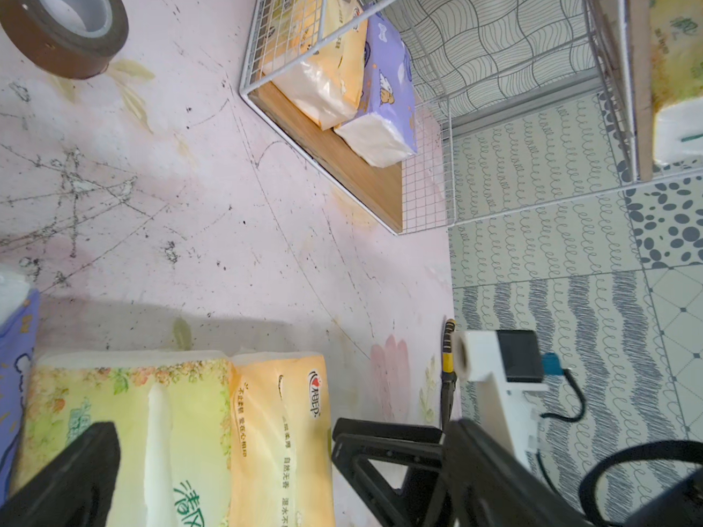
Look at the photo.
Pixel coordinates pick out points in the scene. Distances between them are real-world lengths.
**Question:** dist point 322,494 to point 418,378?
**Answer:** The actual distance between point 322,494 and point 418,378 is close to 29.7 centimetres.

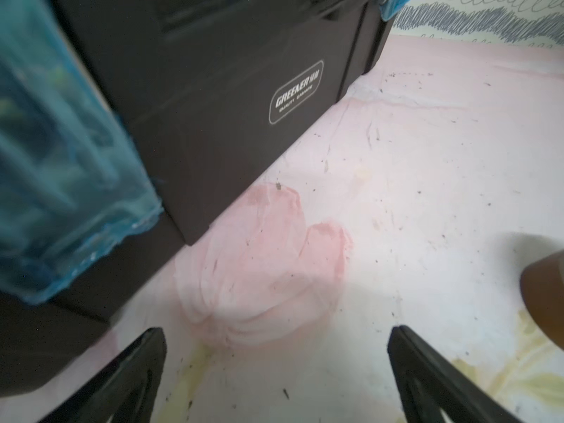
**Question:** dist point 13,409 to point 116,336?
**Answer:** The actual distance between point 13,409 and point 116,336 is close to 4.6 centimetres.

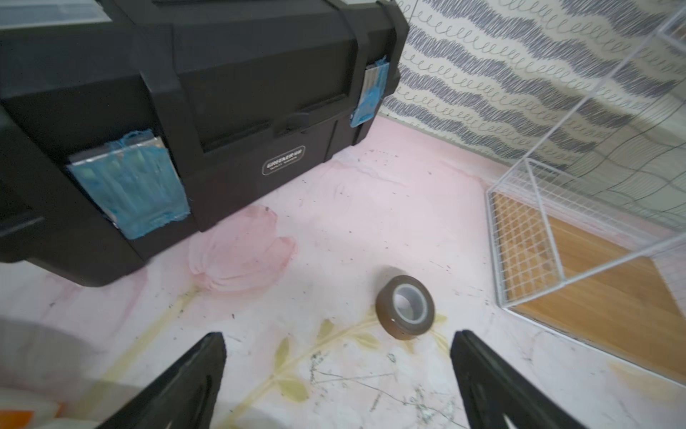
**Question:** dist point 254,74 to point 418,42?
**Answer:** The actual distance between point 254,74 and point 418,42 is close to 35.0 centimetres.

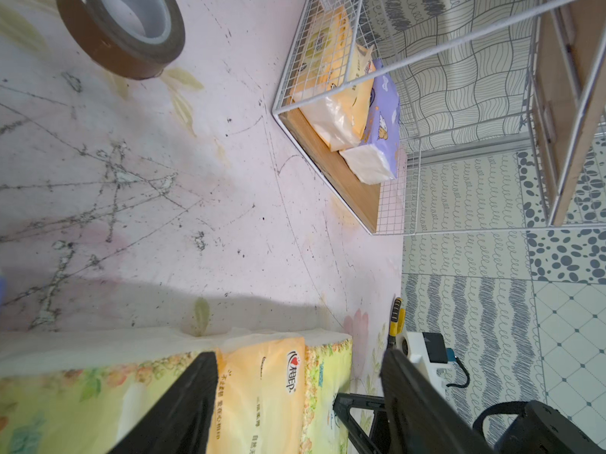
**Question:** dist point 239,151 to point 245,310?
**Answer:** The actual distance between point 239,151 and point 245,310 is close to 13.3 centimetres.

